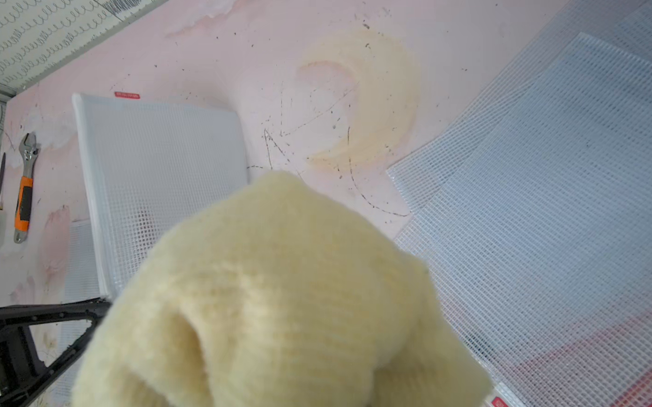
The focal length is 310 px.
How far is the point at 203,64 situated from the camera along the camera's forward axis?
423mm

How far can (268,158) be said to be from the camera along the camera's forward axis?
361 millimetres

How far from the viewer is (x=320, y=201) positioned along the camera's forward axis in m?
0.077

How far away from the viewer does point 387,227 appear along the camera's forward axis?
12.12 inches

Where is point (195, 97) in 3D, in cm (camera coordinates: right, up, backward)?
(-18.6, 14.1, -41.8)

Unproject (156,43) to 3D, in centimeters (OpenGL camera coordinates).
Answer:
(-27.8, 24.4, -46.7)

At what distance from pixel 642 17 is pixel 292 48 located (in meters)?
0.305

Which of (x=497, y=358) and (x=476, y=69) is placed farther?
(x=476, y=69)

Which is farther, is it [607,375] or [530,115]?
[530,115]

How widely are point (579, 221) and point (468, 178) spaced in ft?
0.259

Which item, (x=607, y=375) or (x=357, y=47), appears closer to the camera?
(x=607, y=375)

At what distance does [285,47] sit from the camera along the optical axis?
0.381 metres

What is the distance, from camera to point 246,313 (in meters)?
0.060

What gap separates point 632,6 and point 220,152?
1.234 ft

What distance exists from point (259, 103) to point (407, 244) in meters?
0.232

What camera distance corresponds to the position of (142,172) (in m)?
0.256

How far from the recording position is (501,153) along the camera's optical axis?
28.6cm

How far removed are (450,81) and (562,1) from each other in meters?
0.102

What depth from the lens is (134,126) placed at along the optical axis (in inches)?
10.34

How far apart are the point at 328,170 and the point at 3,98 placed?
821 mm

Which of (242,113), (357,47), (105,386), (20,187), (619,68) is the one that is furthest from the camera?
(20,187)

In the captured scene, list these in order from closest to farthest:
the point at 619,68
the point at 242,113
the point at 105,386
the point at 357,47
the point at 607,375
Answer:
1. the point at 105,386
2. the point at 607,375
3. the point at 619,68
4. the point at 357,47
5. the point at 242,113

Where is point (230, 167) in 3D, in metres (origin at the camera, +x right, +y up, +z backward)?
(-0.111, 0.039, -0.345)
